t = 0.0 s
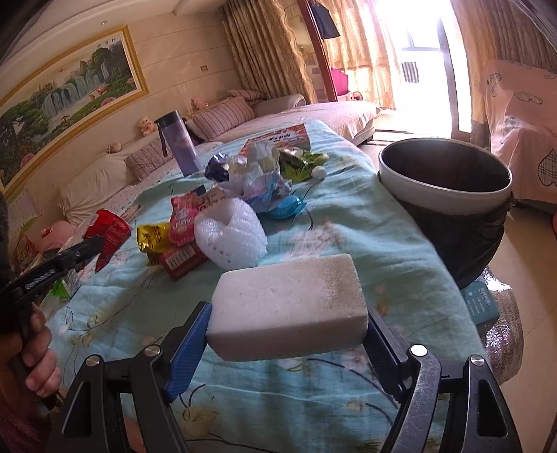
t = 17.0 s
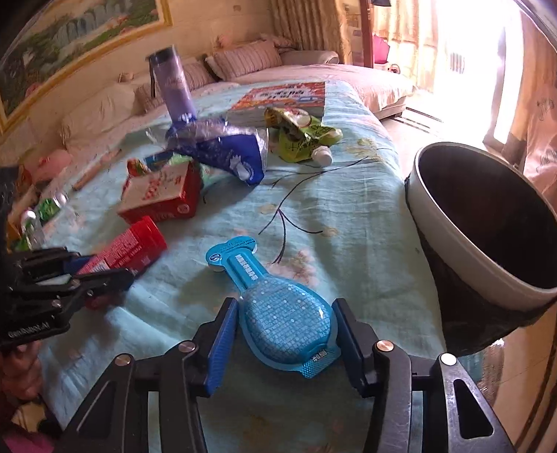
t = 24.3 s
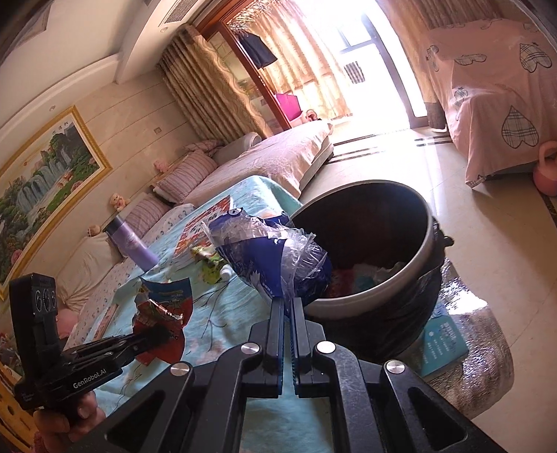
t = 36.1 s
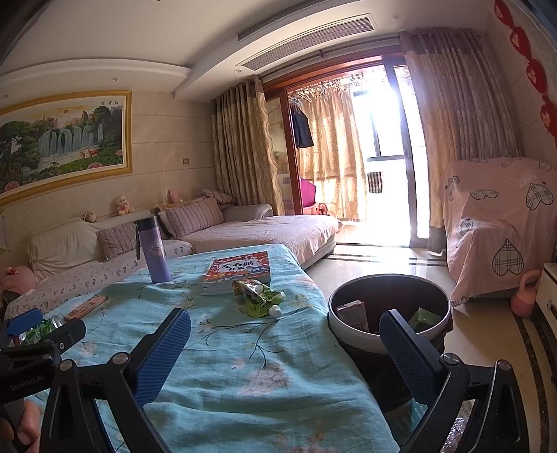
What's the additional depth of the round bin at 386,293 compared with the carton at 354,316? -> 6 centimeters
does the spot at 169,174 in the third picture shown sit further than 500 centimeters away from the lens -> No
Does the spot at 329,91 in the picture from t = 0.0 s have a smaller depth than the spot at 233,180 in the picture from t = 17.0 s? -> No
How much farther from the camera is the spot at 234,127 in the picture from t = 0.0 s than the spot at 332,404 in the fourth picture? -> 203 centimeters
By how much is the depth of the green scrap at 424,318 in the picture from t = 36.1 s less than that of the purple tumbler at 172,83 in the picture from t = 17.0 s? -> 11 centimeters
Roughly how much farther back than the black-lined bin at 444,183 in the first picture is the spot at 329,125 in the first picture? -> 104 centimeters
